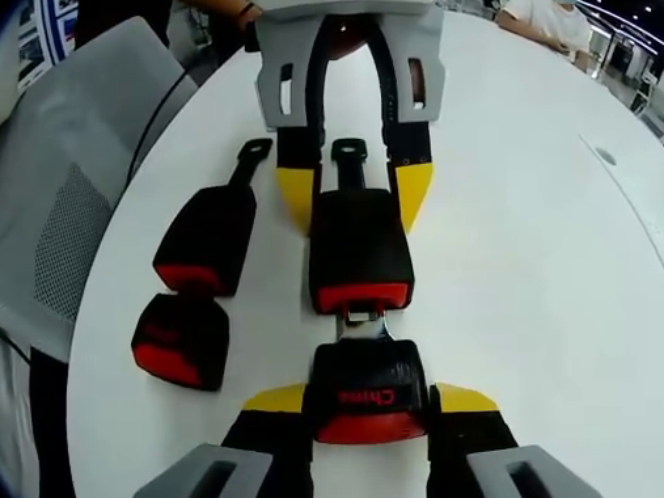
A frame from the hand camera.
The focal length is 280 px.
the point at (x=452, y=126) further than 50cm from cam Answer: No.
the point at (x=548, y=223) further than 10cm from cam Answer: Yes.
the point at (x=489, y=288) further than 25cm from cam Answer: No.
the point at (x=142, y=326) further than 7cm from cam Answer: Yes.
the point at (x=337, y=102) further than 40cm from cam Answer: No.
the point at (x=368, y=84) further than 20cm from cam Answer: Yes.
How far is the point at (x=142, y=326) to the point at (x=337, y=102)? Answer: 29.9cm.
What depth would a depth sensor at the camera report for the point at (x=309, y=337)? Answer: 14.5cm.
